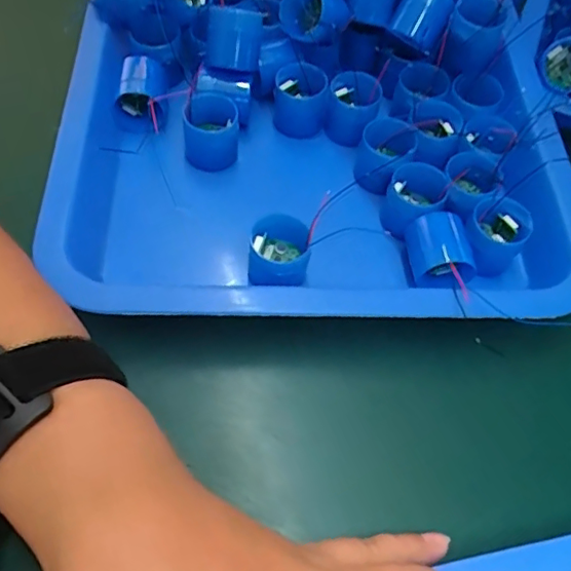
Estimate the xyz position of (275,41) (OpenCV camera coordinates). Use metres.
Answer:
(-0.006, -0.144, 0.347)

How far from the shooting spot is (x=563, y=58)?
347mm

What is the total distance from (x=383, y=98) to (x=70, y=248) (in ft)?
0.64

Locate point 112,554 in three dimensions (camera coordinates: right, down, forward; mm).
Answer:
(-50, 78, 170)

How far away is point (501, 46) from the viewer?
13.19 inches

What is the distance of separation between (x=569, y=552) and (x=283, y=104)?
26.2cm

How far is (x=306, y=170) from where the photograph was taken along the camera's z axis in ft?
1.14

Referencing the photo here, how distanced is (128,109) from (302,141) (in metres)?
0.10

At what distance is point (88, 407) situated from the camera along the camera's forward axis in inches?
7.87

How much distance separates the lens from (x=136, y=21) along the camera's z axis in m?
0.33

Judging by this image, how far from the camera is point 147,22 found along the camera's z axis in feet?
1.09

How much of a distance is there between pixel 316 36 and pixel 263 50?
1.30 inches

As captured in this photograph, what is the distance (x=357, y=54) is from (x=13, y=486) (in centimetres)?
29.3

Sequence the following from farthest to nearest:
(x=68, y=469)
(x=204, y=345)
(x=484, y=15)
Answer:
(x=484, y=15), (x=204, y=345), (x=68, y=469)

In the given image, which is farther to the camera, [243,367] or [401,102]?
[401,102]

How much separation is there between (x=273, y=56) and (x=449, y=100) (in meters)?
0.11

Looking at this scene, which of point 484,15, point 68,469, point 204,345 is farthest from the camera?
point 484,15

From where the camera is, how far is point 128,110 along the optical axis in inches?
13.14

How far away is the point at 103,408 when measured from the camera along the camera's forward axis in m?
0.20

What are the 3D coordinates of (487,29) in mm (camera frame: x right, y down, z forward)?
(110, -139, 319)

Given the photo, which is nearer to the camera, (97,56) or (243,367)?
(243,367)

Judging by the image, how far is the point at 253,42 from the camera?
0.33 m

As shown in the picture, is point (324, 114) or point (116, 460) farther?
point (324, 114)
